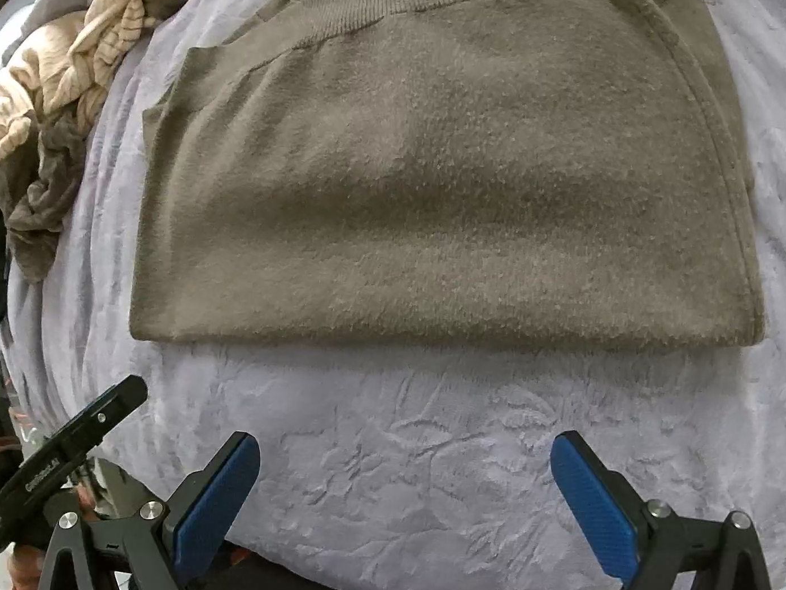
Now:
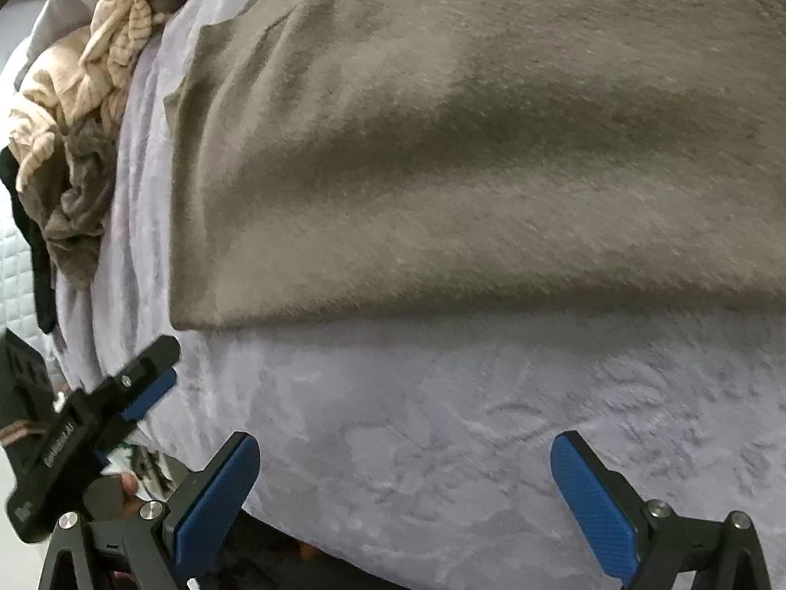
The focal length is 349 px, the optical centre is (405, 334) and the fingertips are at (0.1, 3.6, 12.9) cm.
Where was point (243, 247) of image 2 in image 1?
[206, 271]
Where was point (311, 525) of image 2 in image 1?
[250, 528]
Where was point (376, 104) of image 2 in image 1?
[335, 167]
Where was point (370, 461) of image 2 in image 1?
[305, 467]
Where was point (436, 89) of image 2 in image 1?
[384, 162]
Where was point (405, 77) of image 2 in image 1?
[362, 145]
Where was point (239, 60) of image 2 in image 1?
[220, 96]
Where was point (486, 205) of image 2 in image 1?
[411, 262]
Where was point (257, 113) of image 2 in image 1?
[232, 153]
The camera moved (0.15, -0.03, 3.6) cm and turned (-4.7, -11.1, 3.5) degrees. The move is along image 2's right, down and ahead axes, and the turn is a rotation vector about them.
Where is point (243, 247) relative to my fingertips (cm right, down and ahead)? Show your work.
Same point in image 1: (206, 271)
Lens distortion: too large to triangulate
Depth by eye: about 19.5 cm
Right of the camera: about -10.1 cm
Down from the camera: about -5.4 cm
From the fingertips = (right, down, depth) - fingertips = (-10.1, -5.4, 19.5) - (0.1, 3.6, 12.9) = (-10.2, -9.0, 6.6) cm
Would closing now pinch that exact spot? no
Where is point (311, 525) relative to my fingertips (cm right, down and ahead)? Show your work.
Same point in image 1: (250, 528)
Lens distortion: too large to triangulate
Depth by eye: about 23.0 cm
Right of the camera: about -7.2 cm
Down from the camera: about 14.6 cm
From the fingertips = (right, down, depth) - fingertips = (-7.2, 14.6, 23.0) - (0.1, 3.6, 12.9) = (-7.3, 11.0, 10.1) cm
Would closing now pinch that exact spot? no
